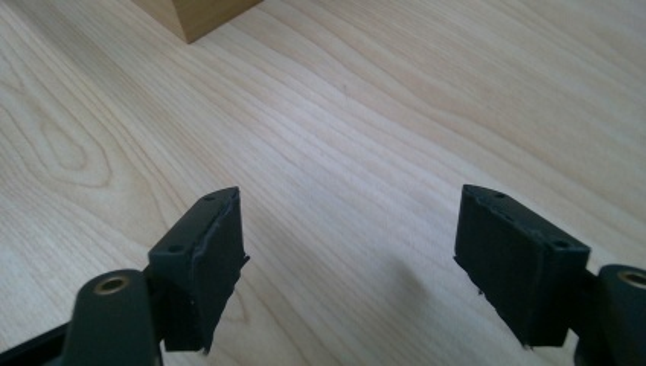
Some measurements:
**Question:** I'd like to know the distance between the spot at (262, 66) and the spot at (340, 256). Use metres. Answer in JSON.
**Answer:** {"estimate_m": 0.099}

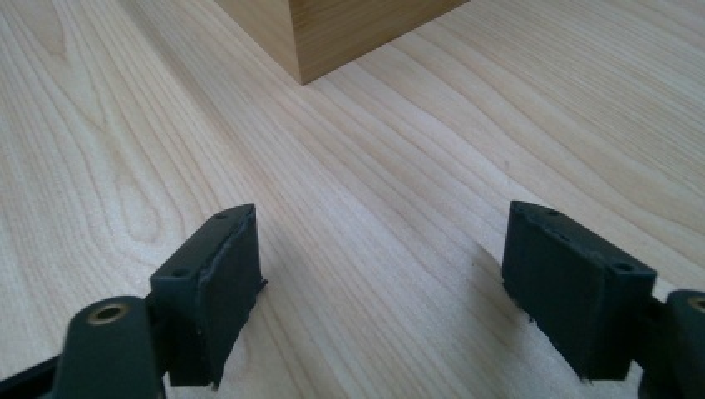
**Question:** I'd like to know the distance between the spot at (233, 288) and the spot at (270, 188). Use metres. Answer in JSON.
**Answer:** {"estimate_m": 0.051}

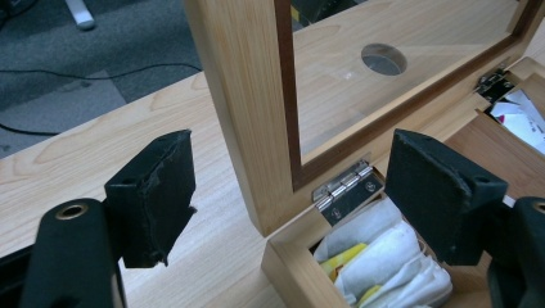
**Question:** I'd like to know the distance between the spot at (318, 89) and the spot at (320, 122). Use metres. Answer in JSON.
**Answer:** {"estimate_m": 0.041}

